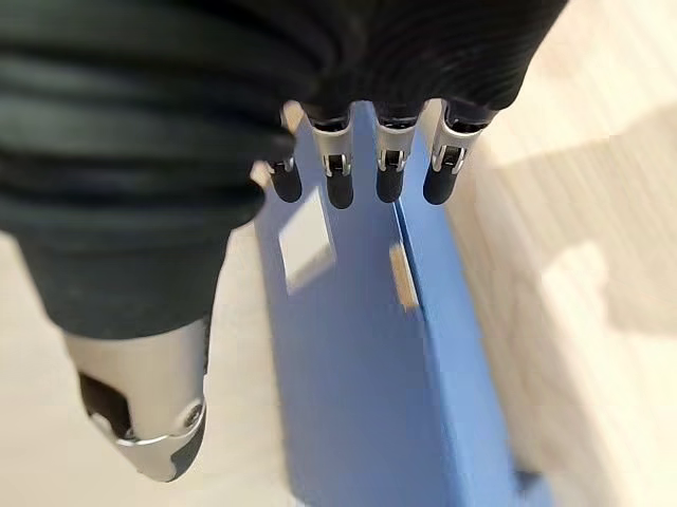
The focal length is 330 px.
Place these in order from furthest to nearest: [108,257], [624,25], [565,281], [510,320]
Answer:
1. [510,320]
2. [565,281]
3. [624,25]
4. [108,257]

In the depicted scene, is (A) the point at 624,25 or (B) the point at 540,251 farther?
(B) the point at 540,251

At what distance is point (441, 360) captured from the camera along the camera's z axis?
6.52 inches

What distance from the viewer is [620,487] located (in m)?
0.186

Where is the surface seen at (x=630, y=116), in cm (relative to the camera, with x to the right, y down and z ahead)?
(14.5, -7.2, 15.4)

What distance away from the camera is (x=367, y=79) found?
0.075 m

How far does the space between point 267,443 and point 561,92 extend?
14.02 inches

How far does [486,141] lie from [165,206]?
0.703 feet

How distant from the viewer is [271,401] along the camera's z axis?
1.120 ft

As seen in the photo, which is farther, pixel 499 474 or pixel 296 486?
pixel 296 486

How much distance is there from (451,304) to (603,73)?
0.133 metres

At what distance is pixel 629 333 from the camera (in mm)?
171

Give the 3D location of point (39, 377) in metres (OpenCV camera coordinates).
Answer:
(-0.246, 0.094, 0.293)

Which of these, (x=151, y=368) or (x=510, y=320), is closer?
(x=151, y=368)

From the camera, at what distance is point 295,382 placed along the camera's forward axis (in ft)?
1.003

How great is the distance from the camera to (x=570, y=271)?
0.615ft

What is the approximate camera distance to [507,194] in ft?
0.673

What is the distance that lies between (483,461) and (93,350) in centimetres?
18.5

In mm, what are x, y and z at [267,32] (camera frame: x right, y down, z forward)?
(-8, -36, 51)

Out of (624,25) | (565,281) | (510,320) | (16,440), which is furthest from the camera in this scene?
(16,440)

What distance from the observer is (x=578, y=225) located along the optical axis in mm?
180

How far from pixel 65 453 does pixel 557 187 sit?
0.414m

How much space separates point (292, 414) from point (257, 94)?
0.313 metres
